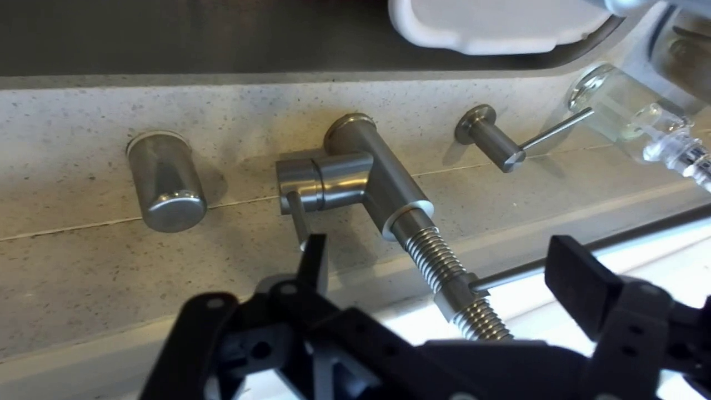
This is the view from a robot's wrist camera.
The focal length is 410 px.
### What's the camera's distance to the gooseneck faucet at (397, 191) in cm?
From the lens, the gooseneck faucet at (397, 191) is about 32.3 centimeters away.

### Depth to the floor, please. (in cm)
I can't see the floor here.

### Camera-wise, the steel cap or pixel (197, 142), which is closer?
Between the steel cap and pixel (197, 142), the one closer to the camera is the steel cap.

